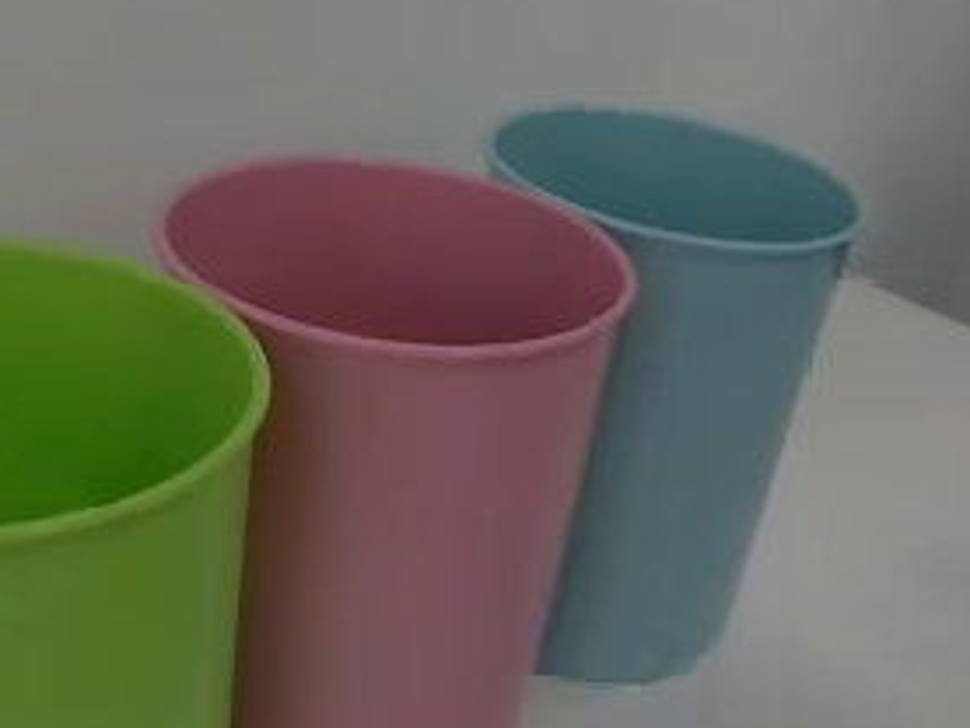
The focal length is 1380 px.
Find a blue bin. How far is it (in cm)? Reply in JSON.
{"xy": [737, 271], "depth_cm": 52.7}
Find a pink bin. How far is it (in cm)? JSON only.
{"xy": [421, 456], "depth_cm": 42.7}
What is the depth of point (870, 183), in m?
1.130
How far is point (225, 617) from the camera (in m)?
0.390
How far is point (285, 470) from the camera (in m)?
0.434
